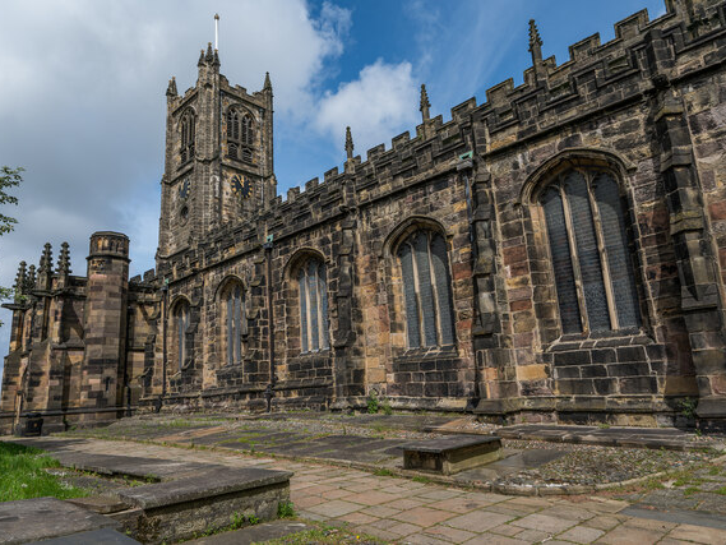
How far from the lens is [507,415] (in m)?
10.6

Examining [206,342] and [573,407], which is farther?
[206,342]

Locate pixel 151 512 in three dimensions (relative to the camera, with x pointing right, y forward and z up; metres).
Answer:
(-1.72, 3.95, -1.95)

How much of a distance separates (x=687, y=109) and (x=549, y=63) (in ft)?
29.9

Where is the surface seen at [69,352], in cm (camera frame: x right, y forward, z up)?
(-1421, 2364, -390)

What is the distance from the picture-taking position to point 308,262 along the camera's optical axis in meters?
18.4

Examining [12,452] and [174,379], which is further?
[174,379]

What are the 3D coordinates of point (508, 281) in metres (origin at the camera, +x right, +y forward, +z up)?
(3.51, 11.57, -0.22)

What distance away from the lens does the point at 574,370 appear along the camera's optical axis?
10.3m

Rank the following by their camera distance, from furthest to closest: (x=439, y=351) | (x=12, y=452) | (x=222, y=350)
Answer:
(x=222, y=350) → (x=439, y=351) → (x=12, y=452)

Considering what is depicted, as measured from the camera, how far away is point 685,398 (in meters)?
8.67

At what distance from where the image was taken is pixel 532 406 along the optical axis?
10.6m

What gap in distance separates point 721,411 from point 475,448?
4.34 meters

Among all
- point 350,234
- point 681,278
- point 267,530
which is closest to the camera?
point 267,530

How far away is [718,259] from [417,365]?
7414mm

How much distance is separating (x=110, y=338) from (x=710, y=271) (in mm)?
24680

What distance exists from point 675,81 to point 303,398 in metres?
13.8

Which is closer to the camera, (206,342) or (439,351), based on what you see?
(439,351)

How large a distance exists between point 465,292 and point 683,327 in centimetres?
487

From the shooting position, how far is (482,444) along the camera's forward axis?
708 centimetres

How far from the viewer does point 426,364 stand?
13167 millimetres

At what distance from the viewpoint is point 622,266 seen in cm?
1025

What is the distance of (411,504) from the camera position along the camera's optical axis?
17.2ft
